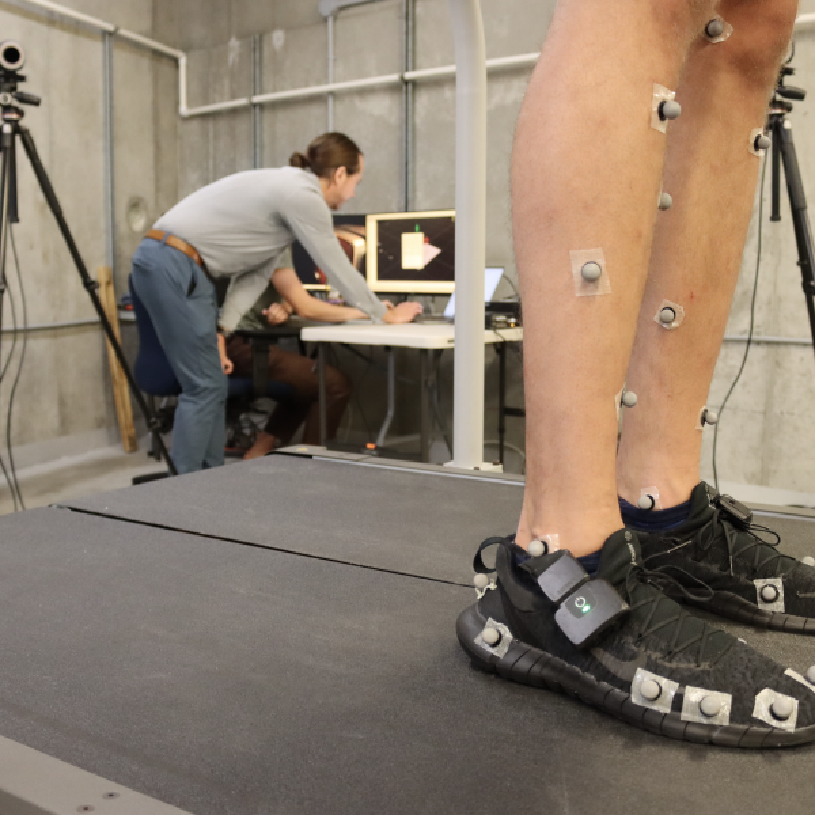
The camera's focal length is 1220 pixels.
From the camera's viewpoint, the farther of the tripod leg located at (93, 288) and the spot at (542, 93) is the tripod leg located at (93, 288).
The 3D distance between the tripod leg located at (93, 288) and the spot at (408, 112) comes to 1.95 meters.
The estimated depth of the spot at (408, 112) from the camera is 6.09 meters.
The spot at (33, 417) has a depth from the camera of 6.15 meters.
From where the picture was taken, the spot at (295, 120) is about 6.49 meters away.
